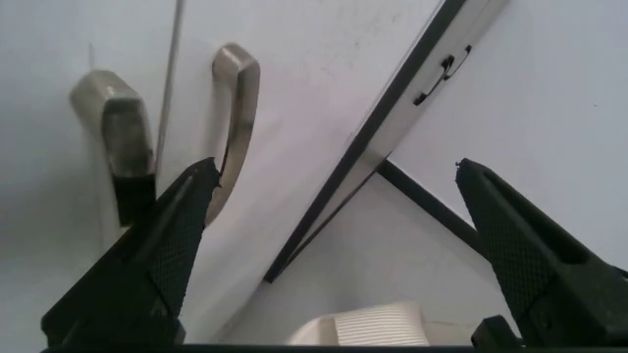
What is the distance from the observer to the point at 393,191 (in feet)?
3.732

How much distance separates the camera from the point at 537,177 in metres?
0.904
